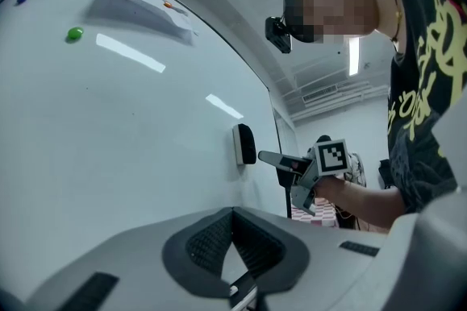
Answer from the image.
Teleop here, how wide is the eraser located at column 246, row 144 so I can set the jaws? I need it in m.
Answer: 0.052 metres
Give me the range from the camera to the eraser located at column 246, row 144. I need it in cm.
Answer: 30.2 centimetres
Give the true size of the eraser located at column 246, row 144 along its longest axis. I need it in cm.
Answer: 10.9 centimetres
